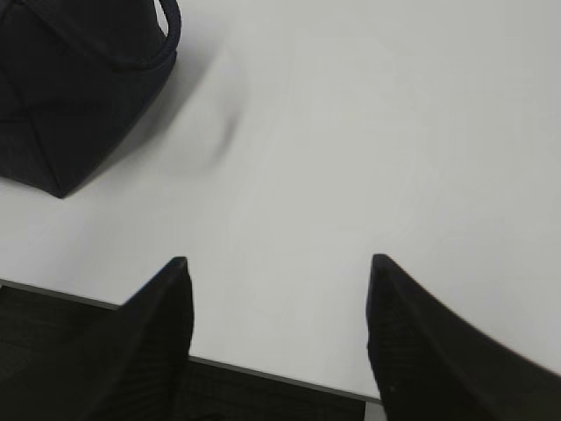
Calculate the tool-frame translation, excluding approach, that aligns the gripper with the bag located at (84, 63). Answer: left by 0.148 m, up by 0.026 m
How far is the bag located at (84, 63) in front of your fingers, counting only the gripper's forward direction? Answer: ~0.258 m
